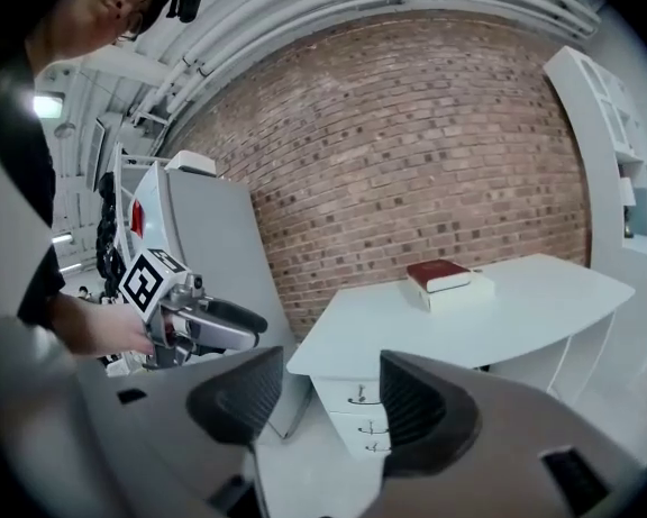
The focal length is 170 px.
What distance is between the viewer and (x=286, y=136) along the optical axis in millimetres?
876

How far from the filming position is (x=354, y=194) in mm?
831

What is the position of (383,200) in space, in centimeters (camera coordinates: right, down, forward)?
(29.7, -29.4, 79.1)

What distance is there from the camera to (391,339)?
0.421 m

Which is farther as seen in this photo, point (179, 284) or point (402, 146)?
point (402, 146)

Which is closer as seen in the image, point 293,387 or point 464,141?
point 464,141

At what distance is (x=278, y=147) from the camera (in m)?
0.909

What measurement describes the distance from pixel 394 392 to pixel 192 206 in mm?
844

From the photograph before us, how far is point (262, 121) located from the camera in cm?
90.4

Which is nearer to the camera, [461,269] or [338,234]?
[461,269]

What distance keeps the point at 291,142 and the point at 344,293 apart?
36.03 inches

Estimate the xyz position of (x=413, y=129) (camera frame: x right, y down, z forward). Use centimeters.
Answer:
(43.7, -64.9, 66.1)

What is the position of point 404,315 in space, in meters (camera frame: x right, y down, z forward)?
(0.274, 0.189, 0.515)

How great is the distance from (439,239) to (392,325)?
53.5cm

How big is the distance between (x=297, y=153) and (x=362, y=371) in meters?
1.047

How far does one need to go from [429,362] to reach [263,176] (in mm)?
1155

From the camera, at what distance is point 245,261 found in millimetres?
849

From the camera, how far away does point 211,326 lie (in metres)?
0.166

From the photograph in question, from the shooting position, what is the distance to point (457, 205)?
670mm

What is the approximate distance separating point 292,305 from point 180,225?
793mm

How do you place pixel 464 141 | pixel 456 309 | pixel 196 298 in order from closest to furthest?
pixel 196 298 < pixel 456 309 < pixel 464 141

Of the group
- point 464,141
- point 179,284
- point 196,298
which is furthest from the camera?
point 464,141

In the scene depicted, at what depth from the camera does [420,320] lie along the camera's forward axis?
0.457 m
